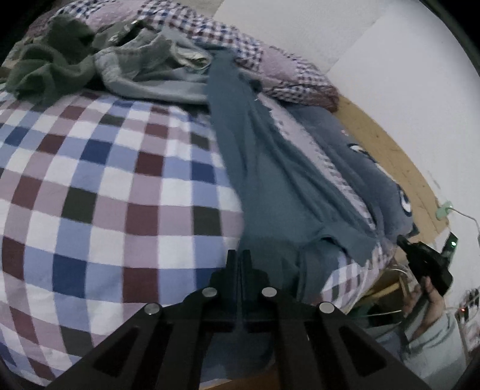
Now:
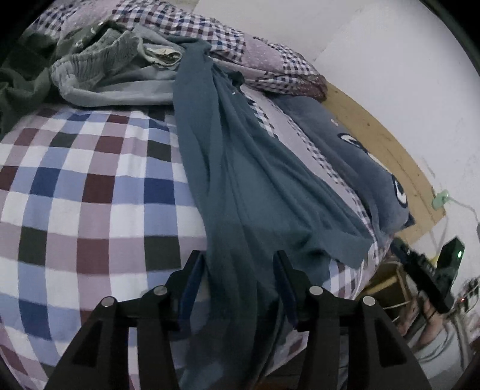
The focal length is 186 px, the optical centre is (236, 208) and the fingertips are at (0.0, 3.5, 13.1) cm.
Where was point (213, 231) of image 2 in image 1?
[249, 210]
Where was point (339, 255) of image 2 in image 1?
[347, 248]
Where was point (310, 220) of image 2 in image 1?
[322, 215]
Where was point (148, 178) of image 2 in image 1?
[193, 161]
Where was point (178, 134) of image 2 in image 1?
[215, 130]
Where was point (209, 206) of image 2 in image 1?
[245, 189]
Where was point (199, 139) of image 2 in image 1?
[234, 136]
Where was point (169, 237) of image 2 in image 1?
[212, 209]
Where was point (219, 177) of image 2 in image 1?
[252, 168]
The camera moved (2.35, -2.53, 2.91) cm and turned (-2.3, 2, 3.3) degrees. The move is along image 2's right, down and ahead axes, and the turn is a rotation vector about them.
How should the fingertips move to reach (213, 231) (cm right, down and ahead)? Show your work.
Same point in image 1: (249, 210)
Lens distortion: small
With the camera's turn undone = (249, 210) rotated by (2.3, -2, -3.3) degrees = (242, 202)
Disparity in x = 242 - 213 = 29 px
Pixels from centre = 242 - 236 = 6 px
Depth = (focal length · move right - pixels from centre · move ahead) / disparity = (186 · 2.35 - 6 · 2.91) / 29 = (437.1 - 17.46) / 29 = 419.64 / 29 = 14.5 cm
Right of the camera = (x - centre x) · depth / focal length = (213 - 236) · 14.5 / 186 = -1.8 cm
Down from the camera = (y - centre y) · depth / focal length = (231 - 208) · 14.5 / 186 = 1.8 cm
Offset = (right, down, depth) - fingertips = (-1.8, 1.8, 14.5) - (0.0, 3.5, 13.1) = (-1.8, -1.7, 1.4) cm
Would the fingertips close on that exact spot? no
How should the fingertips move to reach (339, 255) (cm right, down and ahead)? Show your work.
Same point in image 1: (347, 248)
Lens distortion: significant, but it mostly cancels in the depth
With the camera's turn undone = (347, 248) rotated by (2.3, -2, -3.3) degrees = (339, 233)
Disparity in y = 233 - 255 = -22 px
Pixels from centre = 233 - 208 = 25 px
Depth = (focal length · move down - pixels from centre · move ahead) / disparity = (186 · (-2.53) - 25 · 2.91) / (-22) = (-470.58 - 72.75) / (-22) = -543.33 / (-22) = 24.7 cm
Right of the camera ≈ 15.8 cm
Down from the camera ≈ 7.3 cm
Offset = (right, down, depth) - fingertips = (15.8, 7.3, 24.7) - (0.0, 3.5, 13.1) = (15.8, 3.8, 11.6) cm
Would the fingertips close on that exact spot? no
